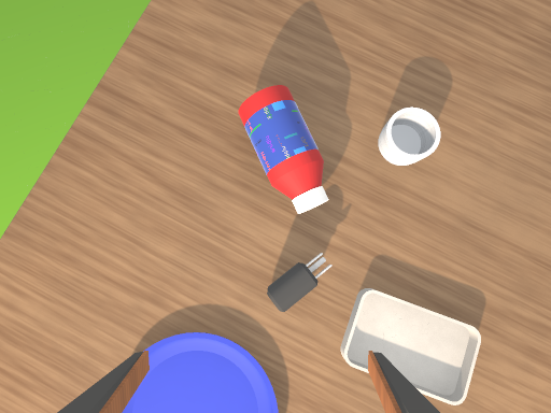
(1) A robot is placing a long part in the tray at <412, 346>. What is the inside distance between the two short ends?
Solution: 4.1 inches.
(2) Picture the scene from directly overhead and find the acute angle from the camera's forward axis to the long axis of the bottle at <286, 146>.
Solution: 26 deg.
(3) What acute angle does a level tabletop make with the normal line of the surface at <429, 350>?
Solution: 90 deg.
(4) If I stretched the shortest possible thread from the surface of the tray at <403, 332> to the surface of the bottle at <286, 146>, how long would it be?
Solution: 3.5 inches.
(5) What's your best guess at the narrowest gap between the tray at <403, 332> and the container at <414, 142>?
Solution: 4.8 inches.
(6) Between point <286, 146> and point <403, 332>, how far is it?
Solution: 7.8 inches.
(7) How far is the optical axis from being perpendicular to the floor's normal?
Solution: 82 deg.
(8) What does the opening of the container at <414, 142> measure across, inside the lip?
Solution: 1.6 inches.
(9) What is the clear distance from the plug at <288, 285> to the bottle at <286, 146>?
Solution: 1.6 inches.
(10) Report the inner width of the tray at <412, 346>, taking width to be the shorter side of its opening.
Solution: 2.5 inches.
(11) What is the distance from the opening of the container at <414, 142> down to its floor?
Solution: 1.1 inches.
